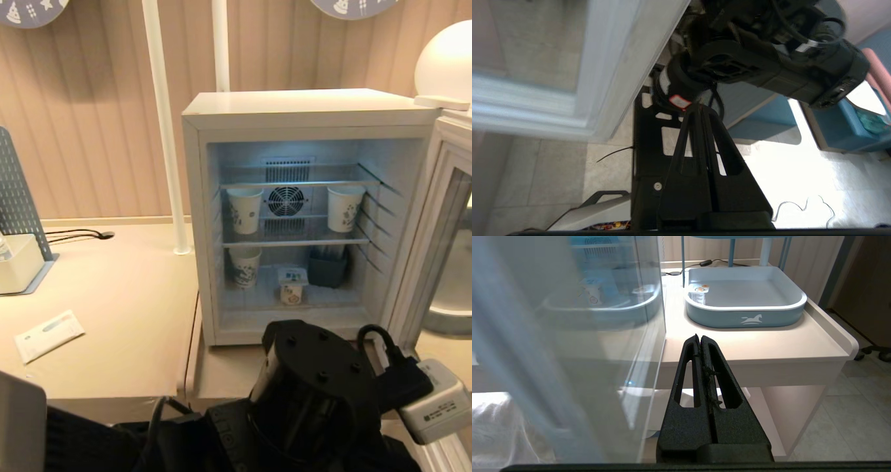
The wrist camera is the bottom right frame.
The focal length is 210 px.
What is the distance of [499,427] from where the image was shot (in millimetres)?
794

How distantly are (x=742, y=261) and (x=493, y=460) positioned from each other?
1.30 meters

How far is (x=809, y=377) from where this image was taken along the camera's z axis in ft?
1.74

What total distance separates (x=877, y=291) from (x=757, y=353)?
2052 millimetres

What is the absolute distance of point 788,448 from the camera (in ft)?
2.54

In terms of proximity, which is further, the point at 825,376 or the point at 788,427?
the point at 788,427

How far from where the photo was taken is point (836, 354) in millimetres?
485

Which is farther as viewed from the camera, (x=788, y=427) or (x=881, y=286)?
(x=881, y=286)

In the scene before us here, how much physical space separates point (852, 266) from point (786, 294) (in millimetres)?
1967

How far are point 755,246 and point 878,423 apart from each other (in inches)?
52.22

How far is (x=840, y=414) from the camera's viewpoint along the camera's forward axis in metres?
1.37

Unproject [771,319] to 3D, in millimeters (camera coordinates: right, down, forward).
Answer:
(234, -93, 558)

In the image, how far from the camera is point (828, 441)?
49.11 inches

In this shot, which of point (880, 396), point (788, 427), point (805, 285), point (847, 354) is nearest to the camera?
point (847, 354)

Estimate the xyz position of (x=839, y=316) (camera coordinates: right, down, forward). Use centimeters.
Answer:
(164.5, -41.3, 222.4)

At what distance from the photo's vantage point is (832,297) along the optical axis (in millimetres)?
2285

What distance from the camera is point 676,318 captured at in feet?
2.03

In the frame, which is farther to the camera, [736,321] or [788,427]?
[788,427]

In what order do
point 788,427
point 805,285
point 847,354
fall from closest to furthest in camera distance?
1. point 847,354
2. point 788,427
3. point 805,285

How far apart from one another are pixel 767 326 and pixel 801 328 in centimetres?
8.8

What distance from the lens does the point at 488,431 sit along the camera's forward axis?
80.3 cm

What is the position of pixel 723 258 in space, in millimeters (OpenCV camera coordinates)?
(195, -458, 1006)

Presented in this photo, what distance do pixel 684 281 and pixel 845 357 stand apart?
54.8 centimetres
